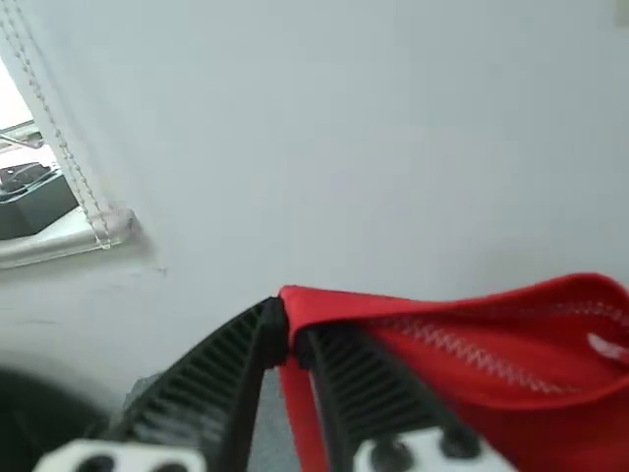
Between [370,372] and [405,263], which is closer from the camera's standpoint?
[370,372]

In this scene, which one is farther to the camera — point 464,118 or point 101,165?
point 101,165

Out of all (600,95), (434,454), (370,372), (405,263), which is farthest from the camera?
(405,263)

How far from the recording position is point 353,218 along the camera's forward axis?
506mm

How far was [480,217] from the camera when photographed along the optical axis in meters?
0.490

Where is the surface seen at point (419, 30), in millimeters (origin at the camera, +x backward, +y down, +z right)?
(-403, -187, 96)

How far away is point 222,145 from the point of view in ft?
1.555

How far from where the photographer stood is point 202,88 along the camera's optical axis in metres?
0.445

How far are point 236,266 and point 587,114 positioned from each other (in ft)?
1.353

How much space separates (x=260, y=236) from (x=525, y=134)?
0.304 meters

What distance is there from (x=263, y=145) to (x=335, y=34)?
0.424 ft

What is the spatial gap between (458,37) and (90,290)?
535mm

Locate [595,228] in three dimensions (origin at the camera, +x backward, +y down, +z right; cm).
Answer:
(-48.2, -0.9, 30.5)

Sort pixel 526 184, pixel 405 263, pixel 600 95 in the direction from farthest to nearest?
pixel 405 263, pixel 526 184, pixel 600 95

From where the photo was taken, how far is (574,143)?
1.450 ft

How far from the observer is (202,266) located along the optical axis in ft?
1.841

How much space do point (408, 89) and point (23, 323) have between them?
611 mm

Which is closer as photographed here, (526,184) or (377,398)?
(377,398)

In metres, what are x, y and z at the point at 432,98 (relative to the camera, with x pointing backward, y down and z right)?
(-0.432, -0.135, 0.117)

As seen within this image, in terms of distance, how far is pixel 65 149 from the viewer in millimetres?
479

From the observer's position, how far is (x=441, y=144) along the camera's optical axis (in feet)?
1.488

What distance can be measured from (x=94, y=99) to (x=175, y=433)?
465mm

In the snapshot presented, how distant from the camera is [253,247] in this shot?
538 millimetres
